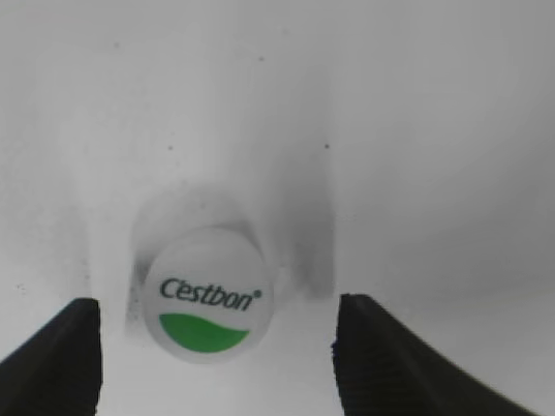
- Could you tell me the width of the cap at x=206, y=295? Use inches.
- 1.1 inches
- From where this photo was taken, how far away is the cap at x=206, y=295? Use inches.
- 4.3 inches
